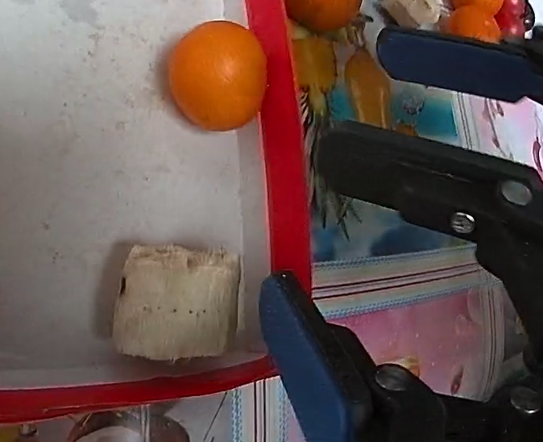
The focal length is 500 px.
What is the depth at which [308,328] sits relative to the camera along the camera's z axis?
0.320 ft

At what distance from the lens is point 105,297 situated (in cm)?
14.0

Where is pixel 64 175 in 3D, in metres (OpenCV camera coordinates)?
(-0.061, -0.013, 0.137)

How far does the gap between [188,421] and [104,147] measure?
96 mm

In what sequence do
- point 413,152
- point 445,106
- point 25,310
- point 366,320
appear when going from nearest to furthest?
point 413,152, point 25,310, point 366,320, point 445,106

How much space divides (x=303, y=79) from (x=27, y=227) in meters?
0.13

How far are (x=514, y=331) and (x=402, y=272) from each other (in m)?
0.10

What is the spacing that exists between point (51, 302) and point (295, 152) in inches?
3.49

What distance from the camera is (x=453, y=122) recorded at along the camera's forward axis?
0.844 ft

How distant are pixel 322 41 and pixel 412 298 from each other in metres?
0.12

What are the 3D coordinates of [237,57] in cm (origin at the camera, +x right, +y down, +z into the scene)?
(-0.9, -5.0, 14.8)

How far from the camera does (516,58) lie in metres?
0.14

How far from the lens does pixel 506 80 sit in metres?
0.15

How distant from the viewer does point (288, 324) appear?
0.338ft

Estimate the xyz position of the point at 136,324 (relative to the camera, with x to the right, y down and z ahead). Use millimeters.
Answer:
(-34, 27, 123)

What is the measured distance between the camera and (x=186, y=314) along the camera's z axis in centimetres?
12.4

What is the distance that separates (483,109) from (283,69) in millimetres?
169

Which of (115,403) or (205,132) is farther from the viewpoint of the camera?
(205,132)

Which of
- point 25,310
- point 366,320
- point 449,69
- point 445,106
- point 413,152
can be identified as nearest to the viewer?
point 413,152

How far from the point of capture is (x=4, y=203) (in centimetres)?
12.5

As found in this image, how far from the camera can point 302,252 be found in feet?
0.52

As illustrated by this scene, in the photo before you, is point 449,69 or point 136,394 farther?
point 449,69

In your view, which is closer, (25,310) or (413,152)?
(413,152)
